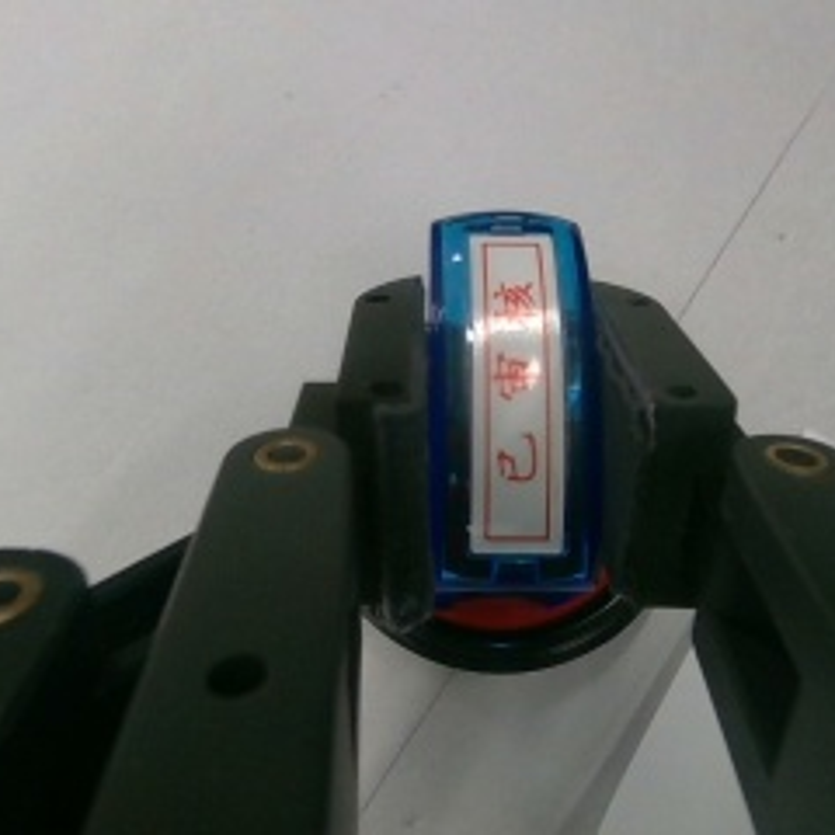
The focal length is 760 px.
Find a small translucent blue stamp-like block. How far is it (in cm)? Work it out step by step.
Position in the image: (513, 335)
Edge pixels: (507, 213), (519, 595)
Span in the image = sqrt((519 - 507)^2 + (595 - 213)^2) = 382 px
True span ≈ 5.4 cm
Distance = focal length * true span / span in the image = 760 * 5.4 / 382 = 10.7 cm
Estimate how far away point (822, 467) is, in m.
0.078
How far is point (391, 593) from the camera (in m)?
0.094
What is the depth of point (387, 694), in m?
0.137
